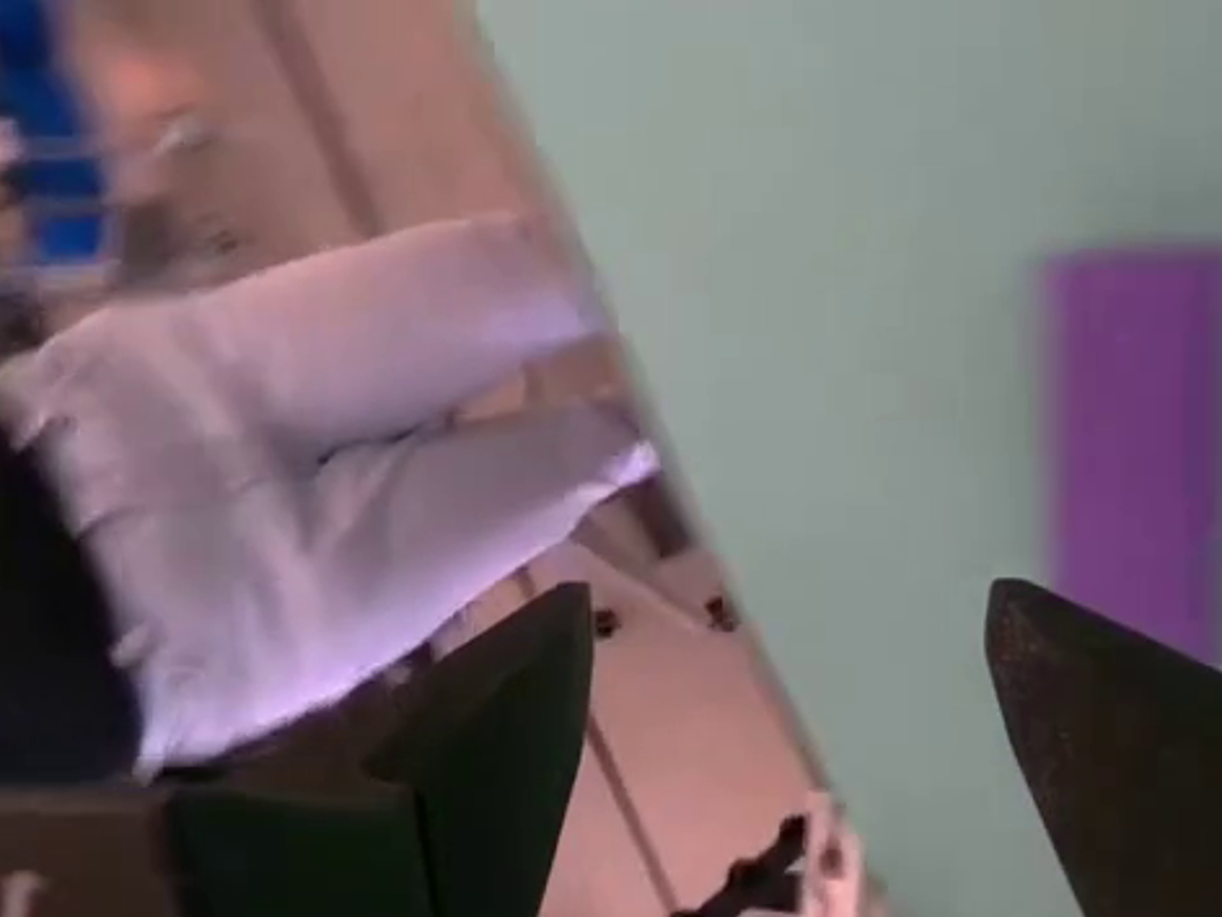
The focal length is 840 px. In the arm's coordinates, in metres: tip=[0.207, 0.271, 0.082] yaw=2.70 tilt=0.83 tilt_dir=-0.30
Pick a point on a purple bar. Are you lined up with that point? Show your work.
Purple bar: pixel (1145, 444)
Where the gripper would land, going straight down: (1060, 449)
Gap right in the picture ~ 0.018 m
Gap up in the picture ~ 0.011 m
Picture right, in the arm's axes = (cos(yaw), sin(yaw)) = (cos(2.70), sin(2.70)) = (-0.904, 0.427)
Picture up, in the arm's axes = (-sin(yaw), cos(yaw)) = (-0.427, -0.904)
Move = gap right * picture right + gap up * picture up = 0.018 * (-0.904, 0.427) + 0.011 * (-0.427, -0.904) = (-0.021, -0.002) m
Goal = tip + move = (0.207, 0.271) + (-0.021, -0.002) = (0.186, 0.269) m
Length of the move = sqrt((-0.021)**2 + (-0.002)**2) = 0.021 m
Lined up (within 0.02 m)? 0.021 >= 0.02, so no
